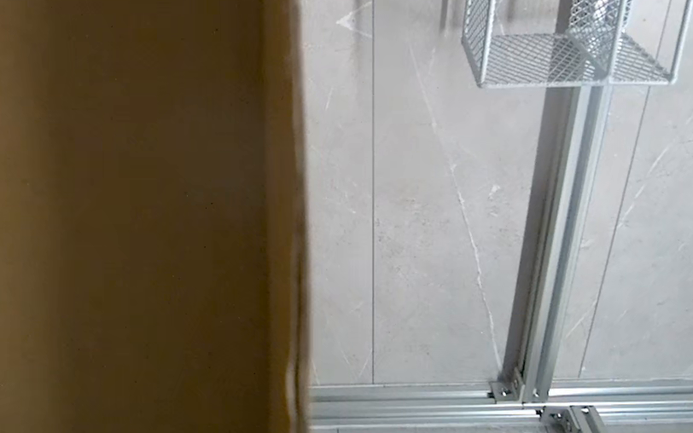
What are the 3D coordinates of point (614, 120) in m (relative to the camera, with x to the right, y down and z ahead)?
(0.247, -0.086, 0.562)

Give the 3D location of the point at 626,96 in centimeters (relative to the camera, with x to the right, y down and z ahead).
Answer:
(25.3, -10.5, 55.0)

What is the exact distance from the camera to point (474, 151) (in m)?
0.575

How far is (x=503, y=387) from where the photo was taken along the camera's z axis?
0.746 metres

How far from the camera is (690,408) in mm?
755

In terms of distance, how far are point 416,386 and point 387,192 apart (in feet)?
0.897

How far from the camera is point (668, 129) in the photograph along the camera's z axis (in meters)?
0.571

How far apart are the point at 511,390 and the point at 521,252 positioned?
0.189m

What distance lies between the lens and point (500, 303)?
685mm

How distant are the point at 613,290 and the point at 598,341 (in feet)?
0.239

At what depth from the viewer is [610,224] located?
62.7 centimetres

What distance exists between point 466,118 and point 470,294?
208mm

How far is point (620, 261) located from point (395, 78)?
320 mm

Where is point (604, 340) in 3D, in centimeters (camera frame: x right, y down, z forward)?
(29.5, 13.3, 71.8)

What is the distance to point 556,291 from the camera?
65.1 cm

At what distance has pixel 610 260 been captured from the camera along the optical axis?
65.3cm

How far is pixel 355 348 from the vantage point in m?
0.710
